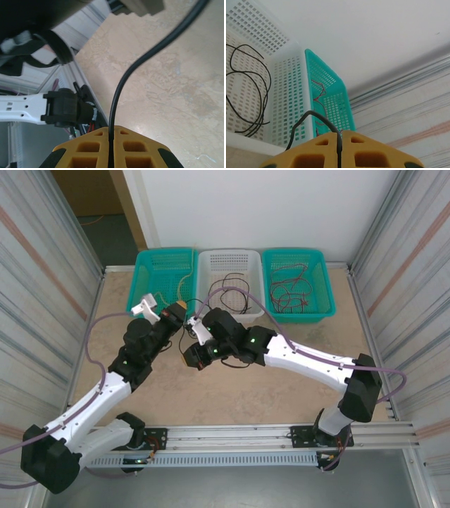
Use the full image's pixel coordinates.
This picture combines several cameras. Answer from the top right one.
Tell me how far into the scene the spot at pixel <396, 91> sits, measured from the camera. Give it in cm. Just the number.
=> 90.4
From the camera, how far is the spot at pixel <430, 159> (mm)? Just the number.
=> 729
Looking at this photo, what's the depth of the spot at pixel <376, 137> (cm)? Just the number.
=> 85.7
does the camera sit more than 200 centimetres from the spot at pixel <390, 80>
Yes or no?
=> no
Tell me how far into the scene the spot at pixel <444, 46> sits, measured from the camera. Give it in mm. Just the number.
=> 858
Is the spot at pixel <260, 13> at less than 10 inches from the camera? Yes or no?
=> no
